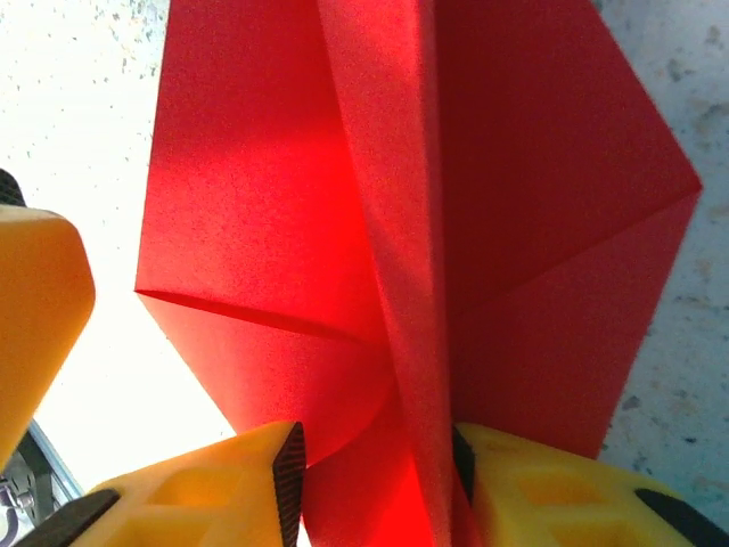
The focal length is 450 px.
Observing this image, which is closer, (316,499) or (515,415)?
(515,415)

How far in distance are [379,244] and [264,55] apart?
1.62 inches

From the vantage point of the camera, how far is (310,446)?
0.329ft

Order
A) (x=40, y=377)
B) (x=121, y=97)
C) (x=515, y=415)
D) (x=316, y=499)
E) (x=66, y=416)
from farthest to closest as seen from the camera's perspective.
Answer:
(x=66, y=416) > (x=121, y=97) > (x=316, y=499) > (x=515, y=415) > (x=40, y=377)

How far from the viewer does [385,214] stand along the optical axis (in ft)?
0.225

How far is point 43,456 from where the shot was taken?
12.21 inches

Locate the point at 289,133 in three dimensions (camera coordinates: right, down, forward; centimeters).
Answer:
(-1.4, -2.7, 8.2)

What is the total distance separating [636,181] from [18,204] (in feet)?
0.356

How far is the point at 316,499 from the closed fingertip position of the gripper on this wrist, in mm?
26

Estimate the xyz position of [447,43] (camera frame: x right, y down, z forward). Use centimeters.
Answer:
(1.2, -3.6, 6.8)

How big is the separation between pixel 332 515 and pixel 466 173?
0.084 meters

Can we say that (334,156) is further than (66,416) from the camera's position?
No

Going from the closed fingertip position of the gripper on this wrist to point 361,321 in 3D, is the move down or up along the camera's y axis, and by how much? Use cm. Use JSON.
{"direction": "up", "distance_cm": 2.6}

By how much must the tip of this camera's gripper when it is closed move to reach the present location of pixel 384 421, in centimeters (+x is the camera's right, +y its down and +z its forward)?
(0.3, -0.4, 0.4)

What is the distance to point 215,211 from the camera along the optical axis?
0.287 ft

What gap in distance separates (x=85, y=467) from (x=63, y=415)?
3.4 centimetres

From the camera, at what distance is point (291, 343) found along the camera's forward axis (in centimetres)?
9.2

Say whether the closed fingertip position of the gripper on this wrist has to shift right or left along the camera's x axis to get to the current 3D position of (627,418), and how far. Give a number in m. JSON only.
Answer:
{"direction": "right", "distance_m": 0.041}

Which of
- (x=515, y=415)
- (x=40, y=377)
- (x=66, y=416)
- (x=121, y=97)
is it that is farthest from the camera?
(x=66, y=416)

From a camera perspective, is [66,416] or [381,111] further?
[66,416]

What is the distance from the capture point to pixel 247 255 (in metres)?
0.088

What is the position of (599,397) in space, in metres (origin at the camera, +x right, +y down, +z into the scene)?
(0.038, 0.019, 0.072)

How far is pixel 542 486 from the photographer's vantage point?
68mm

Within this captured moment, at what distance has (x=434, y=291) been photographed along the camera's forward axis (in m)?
0.066

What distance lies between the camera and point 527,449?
0.074 meters

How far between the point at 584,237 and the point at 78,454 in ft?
0.990

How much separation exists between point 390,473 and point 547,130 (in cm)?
7.6
